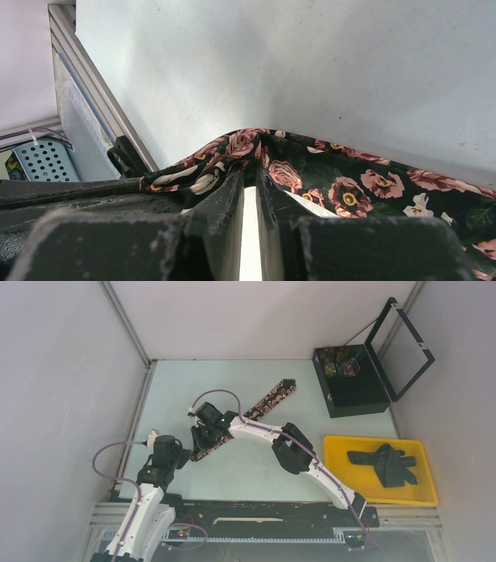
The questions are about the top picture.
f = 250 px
What's the depth to the cloth near <328, 175>?
(A) 8 cm
(B) 13 cm
Answer: (B)
So is the cloth near <328, 175> left of the fingers, or right of them?
(A) right
(B) left
Answer: (A)
